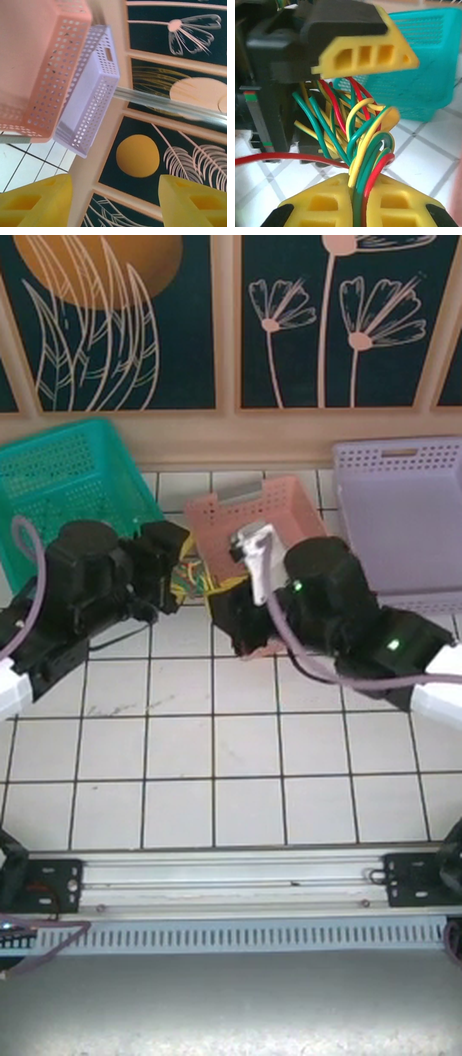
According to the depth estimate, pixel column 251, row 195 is 441 millimeters from the camera.
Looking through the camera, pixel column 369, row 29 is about 76 millimeters away.
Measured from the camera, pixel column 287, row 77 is 75 millimeters away.
